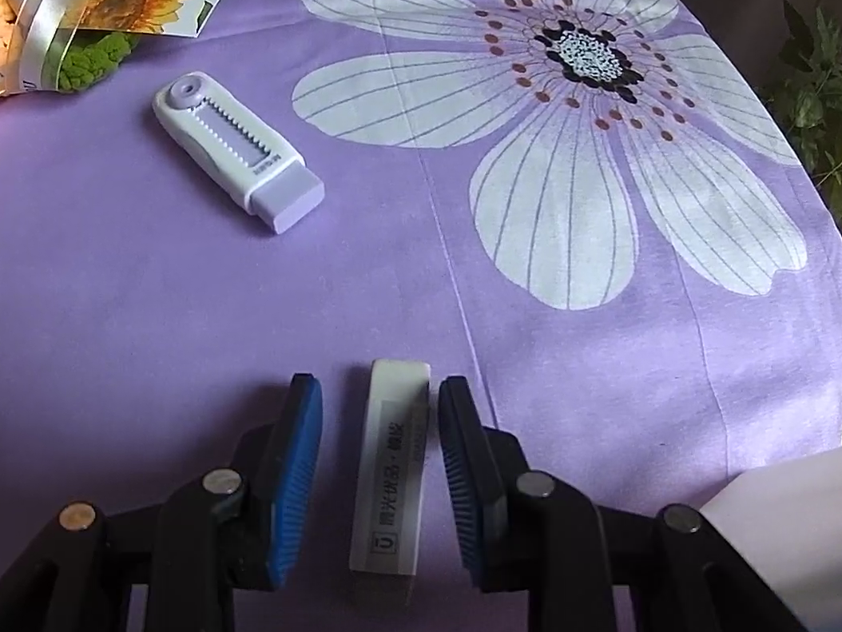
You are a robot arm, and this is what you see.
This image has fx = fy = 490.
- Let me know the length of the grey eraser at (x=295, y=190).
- approximately 21 mm
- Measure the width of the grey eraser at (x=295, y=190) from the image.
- approximately 15 mm
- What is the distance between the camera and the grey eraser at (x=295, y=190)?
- approximately 141 mm
